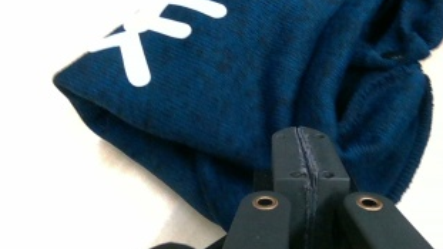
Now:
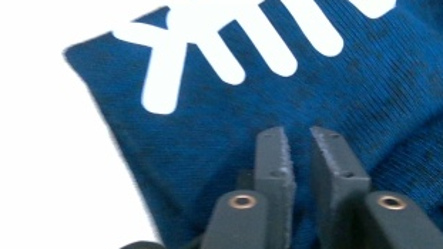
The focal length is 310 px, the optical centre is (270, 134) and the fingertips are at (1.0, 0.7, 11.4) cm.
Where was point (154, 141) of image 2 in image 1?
[152, 105]
